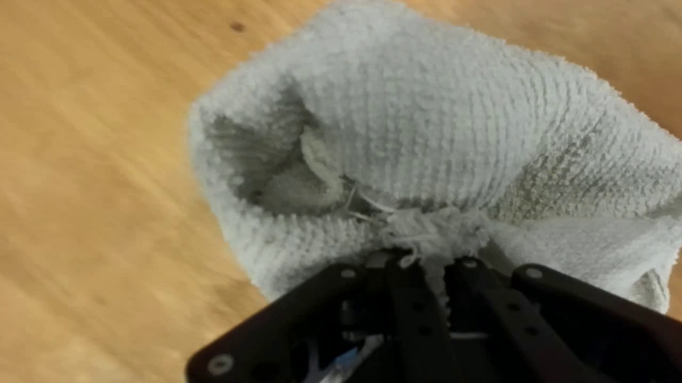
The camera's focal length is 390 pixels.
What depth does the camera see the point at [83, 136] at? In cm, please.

Around 19.7 cm

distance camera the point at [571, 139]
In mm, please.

Around 133 mm

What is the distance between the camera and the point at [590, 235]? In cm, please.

Around 14.0 cm

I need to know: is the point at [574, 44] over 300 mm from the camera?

No

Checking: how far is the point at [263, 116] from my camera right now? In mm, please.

Around 131 mm

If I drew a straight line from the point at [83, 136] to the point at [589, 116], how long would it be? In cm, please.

Around 22.3 cm

